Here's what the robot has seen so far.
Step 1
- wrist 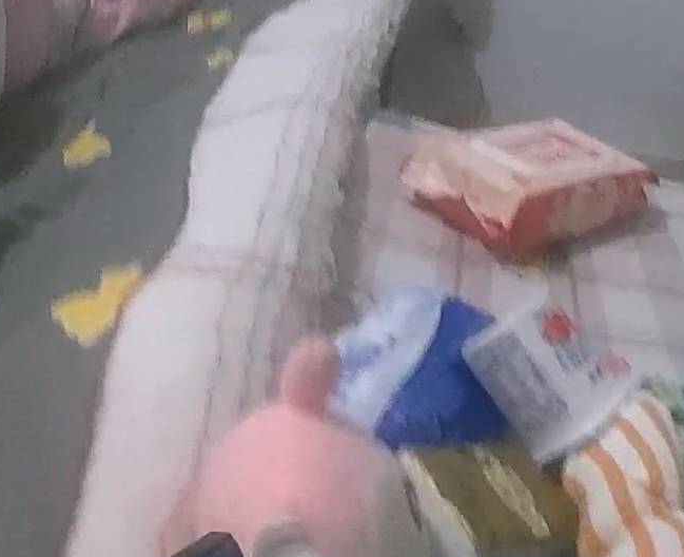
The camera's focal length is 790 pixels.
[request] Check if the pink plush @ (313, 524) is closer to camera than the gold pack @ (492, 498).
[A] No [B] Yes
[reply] B
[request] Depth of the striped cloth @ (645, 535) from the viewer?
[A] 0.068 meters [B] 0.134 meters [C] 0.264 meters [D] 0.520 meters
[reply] C
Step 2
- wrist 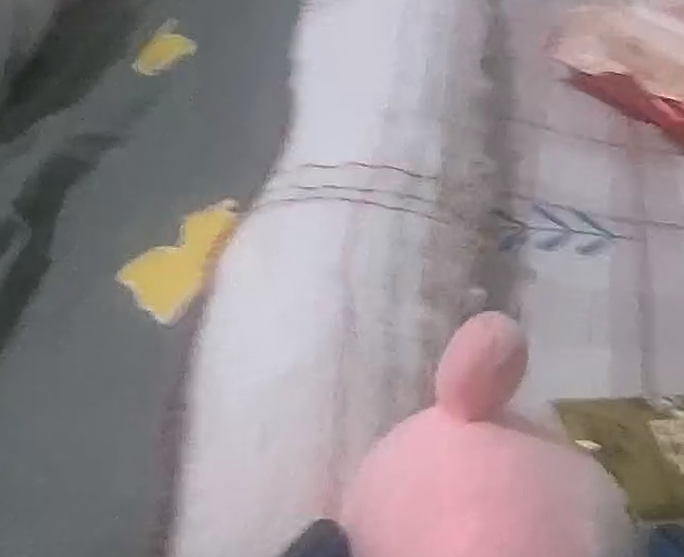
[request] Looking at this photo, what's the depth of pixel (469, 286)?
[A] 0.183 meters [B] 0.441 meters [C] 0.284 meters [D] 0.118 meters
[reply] C
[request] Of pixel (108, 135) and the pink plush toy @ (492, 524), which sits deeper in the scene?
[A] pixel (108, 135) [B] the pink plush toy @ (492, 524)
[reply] A
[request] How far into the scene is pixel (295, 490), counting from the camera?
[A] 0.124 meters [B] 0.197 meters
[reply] B
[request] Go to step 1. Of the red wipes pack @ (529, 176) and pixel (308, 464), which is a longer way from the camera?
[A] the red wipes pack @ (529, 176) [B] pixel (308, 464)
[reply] A
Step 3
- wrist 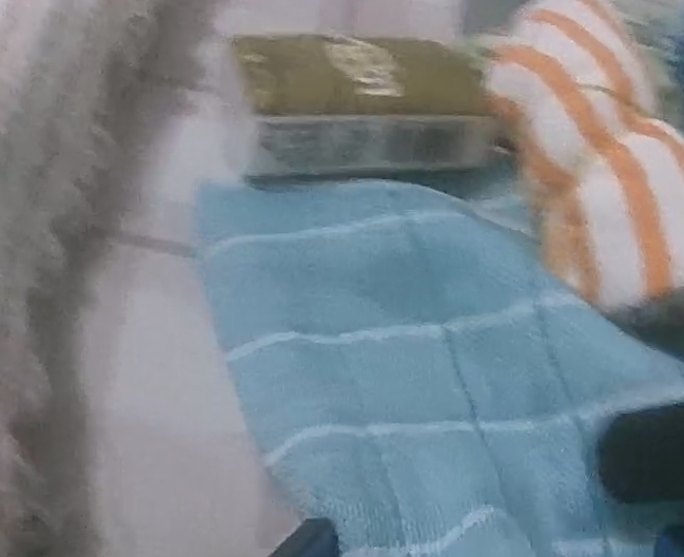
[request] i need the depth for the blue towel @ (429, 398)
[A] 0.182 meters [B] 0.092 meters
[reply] A
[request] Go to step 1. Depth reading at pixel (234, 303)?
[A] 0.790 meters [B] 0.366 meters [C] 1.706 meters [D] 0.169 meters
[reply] B
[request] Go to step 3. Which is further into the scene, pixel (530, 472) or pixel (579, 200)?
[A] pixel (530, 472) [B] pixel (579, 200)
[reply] B
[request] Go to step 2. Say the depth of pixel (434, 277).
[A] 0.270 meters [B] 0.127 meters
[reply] A
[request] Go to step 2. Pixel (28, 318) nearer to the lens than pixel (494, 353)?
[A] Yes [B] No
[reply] B
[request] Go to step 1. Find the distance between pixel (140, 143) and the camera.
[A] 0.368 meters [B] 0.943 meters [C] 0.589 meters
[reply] C
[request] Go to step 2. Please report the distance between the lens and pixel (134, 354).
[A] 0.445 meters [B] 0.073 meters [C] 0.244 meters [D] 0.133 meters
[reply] C
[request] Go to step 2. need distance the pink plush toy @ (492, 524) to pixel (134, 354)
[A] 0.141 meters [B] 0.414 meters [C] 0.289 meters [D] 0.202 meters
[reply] A
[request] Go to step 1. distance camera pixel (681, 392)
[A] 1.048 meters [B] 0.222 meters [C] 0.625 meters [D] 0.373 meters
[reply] D
